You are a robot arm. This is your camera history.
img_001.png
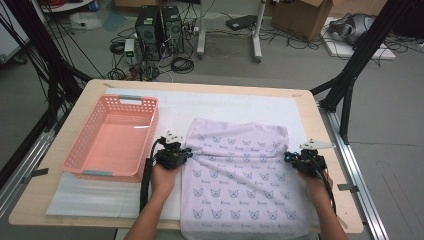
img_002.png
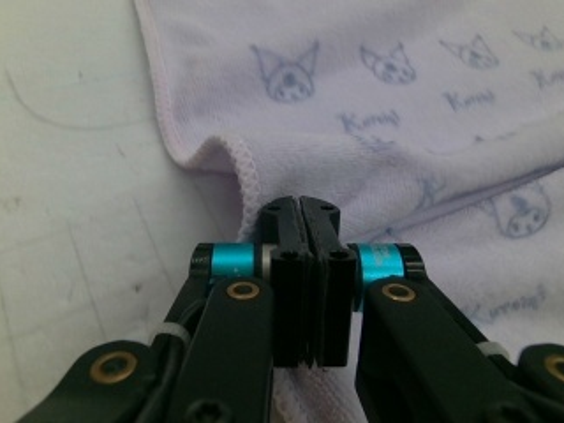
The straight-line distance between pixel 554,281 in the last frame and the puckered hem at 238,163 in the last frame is 10.3 cm.
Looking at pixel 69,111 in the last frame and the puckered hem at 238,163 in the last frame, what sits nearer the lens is the puckered hem at 238,163 in the last frame.
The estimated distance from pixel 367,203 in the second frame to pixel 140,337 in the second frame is 7.5 cm.
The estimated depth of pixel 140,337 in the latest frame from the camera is 9.6 cm.
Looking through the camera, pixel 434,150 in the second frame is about 15.0 cm away.
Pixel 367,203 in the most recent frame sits 11.8 cm from the camera.
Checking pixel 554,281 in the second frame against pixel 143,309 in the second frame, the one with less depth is pixel 143,309 in the second frame.
